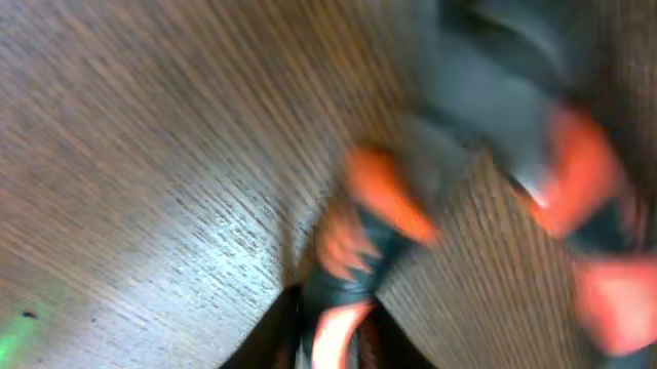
**How far does the spot at pixel (x=24, y=277) lie from the point of view of this shot? No need to be exact. Answer in a sentence.**
The distance from the camera to the spot at pixel (x=24, y=277) comes out to 9 centimeters.

**What distance separates the spot at pixel (x=295, y=158) from the camera? No need to be exact. Answer in a sentence.**
The image puts the spot at pixel (x=295, y=158) at a depth of 7 centimeters.

**Give me the range from the camera to the spot at pixel (x=556, y=172). No need to be exact. Answer in a sentence.**
The estimated depth of the spot at pixel (x=556, y=172) from the camera is 6 centimeters.

**Of the spot at pixel (x=100, y=245) and the spot at pixel (x=128, y=88), which is a longer way from the camera? Answer in a sentence.**
Given the spot at pixel (x=100, y=245) and the spot at pixel (x=128, y=88), the farther one from the lens is the spot at pixel (x=100, y=245).

**Could you check if the spot at pixel (x=285, y=92) is closer to the camera than 10 centimeters? (Y/N)**
Y

**Is it more than 4.6 centimeters from the camera to the spot at pixel (x=424, y=292)? (Y/N)**
Y

**how far between the spot at pixel (x=295, y=158) and the spot at pixel (x=556, y=172)
No need to be exact. Answer in a sentence.**
The actual distance between the spot at pixel (x=295, y=158) and the spot at pixel (x=556, y=172) is close to 5 centimeters.

